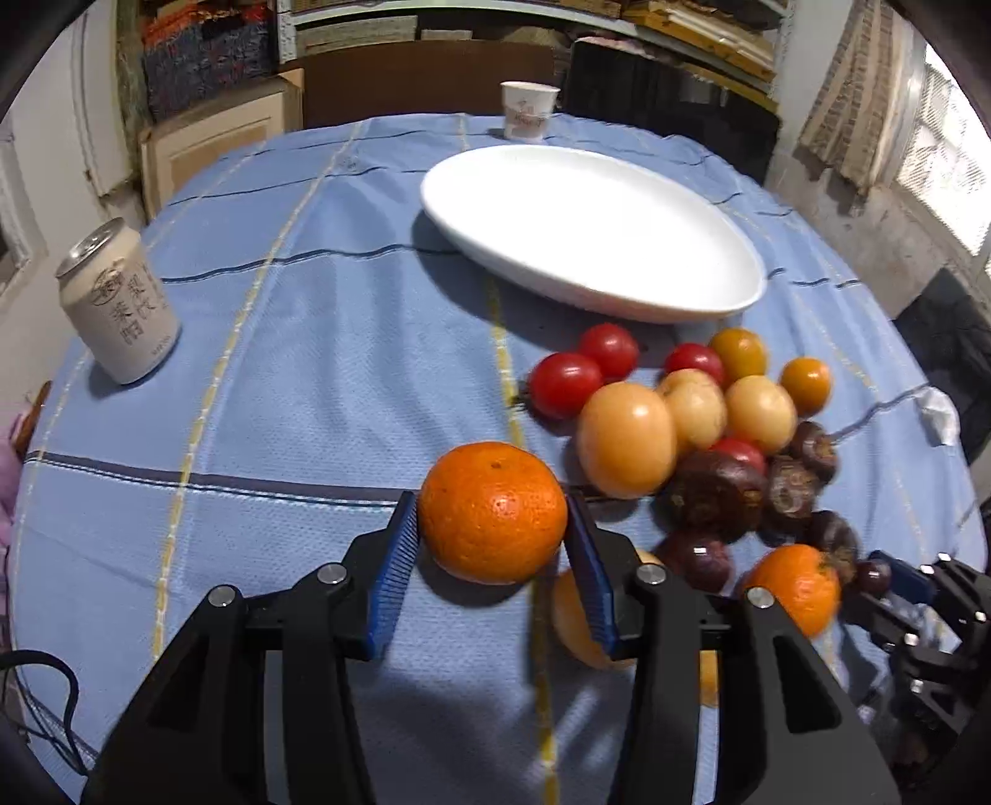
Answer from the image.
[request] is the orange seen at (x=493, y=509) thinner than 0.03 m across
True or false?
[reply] false
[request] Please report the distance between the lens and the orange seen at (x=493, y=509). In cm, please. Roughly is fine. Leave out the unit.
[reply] 10
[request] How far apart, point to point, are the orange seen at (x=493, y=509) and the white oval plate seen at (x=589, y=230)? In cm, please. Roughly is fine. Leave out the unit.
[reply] 24
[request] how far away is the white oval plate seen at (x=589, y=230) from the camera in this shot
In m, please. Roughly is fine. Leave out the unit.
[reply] 0.26
